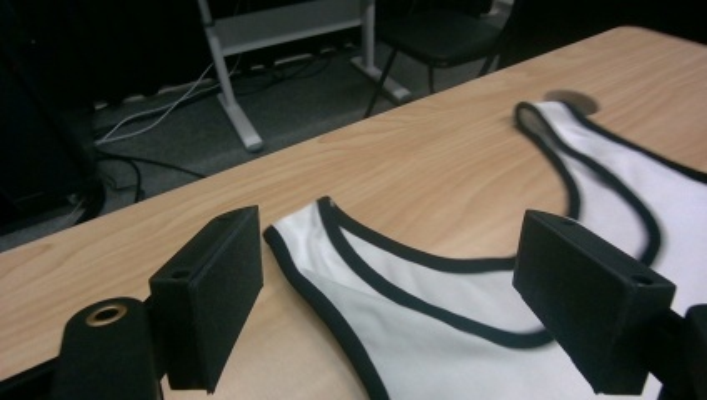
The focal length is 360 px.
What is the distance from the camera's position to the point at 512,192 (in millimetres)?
259

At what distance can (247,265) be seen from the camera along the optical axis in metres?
0.089

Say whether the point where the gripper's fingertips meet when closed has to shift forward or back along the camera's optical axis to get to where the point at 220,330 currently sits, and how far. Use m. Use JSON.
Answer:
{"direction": "back", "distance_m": 0.040}

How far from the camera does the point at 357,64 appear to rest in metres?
1.923

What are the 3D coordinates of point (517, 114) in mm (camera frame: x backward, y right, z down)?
(-319, 145, -77)

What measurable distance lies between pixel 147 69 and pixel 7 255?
5.785 ft

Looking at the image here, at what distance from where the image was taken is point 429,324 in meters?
0.189

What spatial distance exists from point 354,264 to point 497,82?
0.896 feet

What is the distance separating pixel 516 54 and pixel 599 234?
3.508ft

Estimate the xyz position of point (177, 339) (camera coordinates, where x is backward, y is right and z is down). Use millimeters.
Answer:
(-65, -32, 25)

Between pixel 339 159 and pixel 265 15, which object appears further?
pixel 265 15

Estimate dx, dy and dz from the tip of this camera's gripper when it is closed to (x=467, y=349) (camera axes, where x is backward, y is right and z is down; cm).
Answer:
(-6.5, 4.7, 6.6)

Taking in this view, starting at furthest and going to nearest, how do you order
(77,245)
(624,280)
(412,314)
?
(77,245) > (412,314) > (624,280)

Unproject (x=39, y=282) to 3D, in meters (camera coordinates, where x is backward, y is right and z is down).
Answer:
(-0.211, -0.185, 0.048)

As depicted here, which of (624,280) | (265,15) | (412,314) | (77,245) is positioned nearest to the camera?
(624,280)

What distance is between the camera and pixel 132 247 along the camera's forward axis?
229mm

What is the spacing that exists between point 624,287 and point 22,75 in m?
1.327

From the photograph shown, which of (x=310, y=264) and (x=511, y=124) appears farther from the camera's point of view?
(x=511, y=124)

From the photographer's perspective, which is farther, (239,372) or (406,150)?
(406,150)

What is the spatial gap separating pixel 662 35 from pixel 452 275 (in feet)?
1.590

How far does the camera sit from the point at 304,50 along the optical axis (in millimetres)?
2038

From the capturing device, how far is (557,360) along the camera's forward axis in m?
0.170

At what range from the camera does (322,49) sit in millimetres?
2081

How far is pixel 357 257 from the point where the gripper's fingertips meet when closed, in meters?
0.109

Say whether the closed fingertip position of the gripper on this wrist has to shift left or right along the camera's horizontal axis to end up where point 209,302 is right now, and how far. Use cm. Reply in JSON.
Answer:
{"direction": "left", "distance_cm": 3.7}

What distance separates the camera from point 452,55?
1109 millimetres
